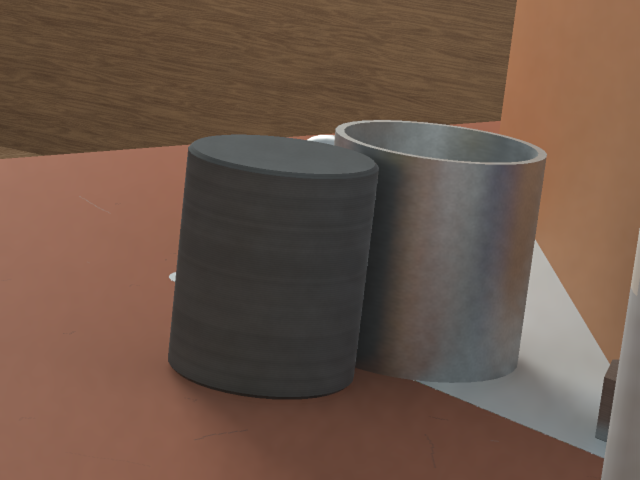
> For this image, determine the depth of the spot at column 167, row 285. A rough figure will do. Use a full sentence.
The photo places the spot at column 167, row 285 at a depth of 73 centimetres.
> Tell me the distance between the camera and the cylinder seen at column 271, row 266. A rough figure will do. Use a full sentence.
As far as I can tell, the cylinder seen at column 271, row 266 is 59 centimetres from the camera.
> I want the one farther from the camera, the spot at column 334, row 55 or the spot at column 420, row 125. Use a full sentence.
Looking at the spot at column 334, row 55 and the spot at column 420, row 125, the one further back is the spot at column 334, row 55.
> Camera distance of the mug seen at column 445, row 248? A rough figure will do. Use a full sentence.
The camera depth at the mug seen at column 445, row 248 is 63 centimetres.
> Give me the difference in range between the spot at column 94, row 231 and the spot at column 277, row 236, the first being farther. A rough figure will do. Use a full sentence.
The depth gap between the spot at column 277, row 236 and the farther spot at column 94, row 231 is 21 centimetres.
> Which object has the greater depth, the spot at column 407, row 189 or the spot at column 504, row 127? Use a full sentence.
Of the spot at column 407, row 189 and the spot at column 504, row 127, the more remote from the camera is the spot at column 504, row 127.
